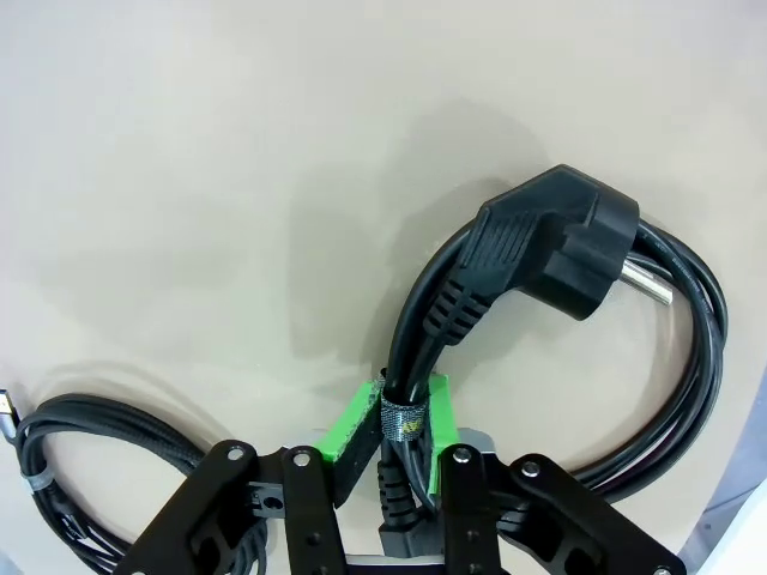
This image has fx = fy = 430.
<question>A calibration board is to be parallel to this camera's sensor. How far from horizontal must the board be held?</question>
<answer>approximately 23 degrees</answer>
